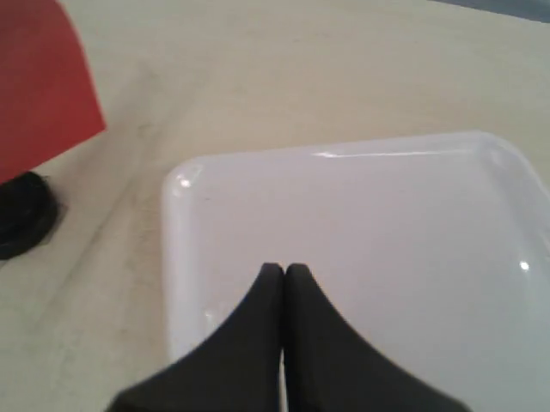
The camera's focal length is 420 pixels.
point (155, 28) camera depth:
16 in
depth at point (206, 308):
10 in
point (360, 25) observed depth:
17 in
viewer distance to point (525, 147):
13 in
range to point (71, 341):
9 in
